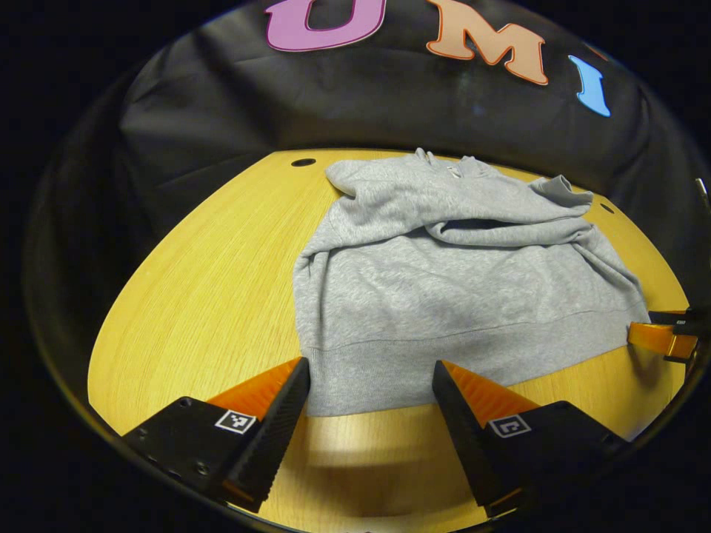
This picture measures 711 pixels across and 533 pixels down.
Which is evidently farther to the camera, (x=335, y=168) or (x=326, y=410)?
(x=335, y=168)

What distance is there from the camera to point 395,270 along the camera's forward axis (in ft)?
0.663

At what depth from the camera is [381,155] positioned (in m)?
0.458

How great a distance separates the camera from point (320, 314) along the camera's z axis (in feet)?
0.579

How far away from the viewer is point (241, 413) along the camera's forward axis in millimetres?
69

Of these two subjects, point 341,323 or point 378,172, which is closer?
point 341,323

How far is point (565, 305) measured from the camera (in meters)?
0.159

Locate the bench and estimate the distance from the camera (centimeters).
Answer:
(198, 295), 19.3 centimeters

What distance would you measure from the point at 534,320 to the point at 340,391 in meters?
0.167

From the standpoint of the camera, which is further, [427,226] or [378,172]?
[378,172]

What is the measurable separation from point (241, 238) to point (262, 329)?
0.456 feet

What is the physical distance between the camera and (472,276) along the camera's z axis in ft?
0.639

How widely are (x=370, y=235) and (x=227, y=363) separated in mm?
182

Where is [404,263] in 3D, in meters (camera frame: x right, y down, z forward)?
(0.045, -0.003, 0.212)

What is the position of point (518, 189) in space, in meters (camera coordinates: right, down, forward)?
(0.261, -0.147, 0.299)

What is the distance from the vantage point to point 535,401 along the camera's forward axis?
0.108m

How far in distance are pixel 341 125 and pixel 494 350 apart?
563 millimetres

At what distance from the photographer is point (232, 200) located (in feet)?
1.102
